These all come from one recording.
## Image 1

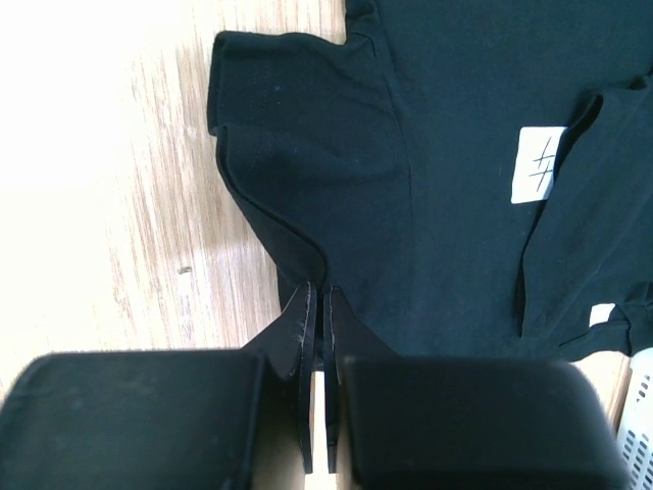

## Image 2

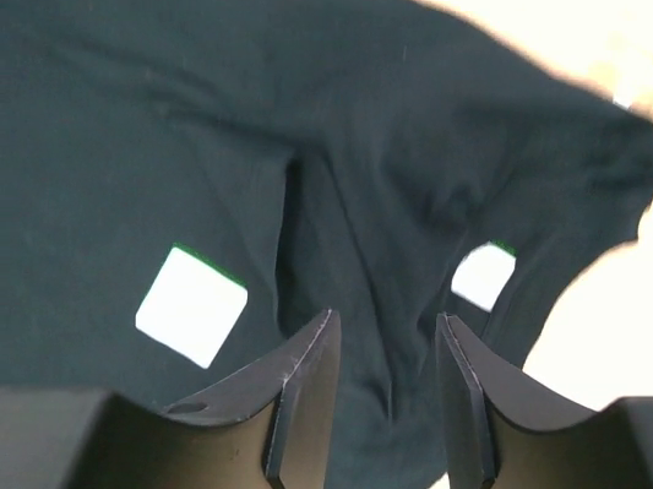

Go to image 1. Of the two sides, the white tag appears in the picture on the right.
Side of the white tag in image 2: left.
